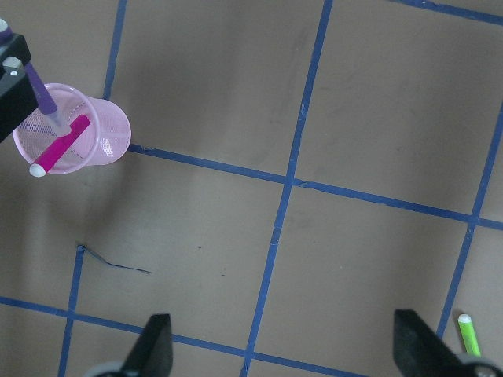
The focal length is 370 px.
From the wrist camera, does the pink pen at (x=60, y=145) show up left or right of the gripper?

left

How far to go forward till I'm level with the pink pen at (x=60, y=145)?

~8.4 in

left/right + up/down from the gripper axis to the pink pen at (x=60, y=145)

8.1 in to the left / 3.0 in up

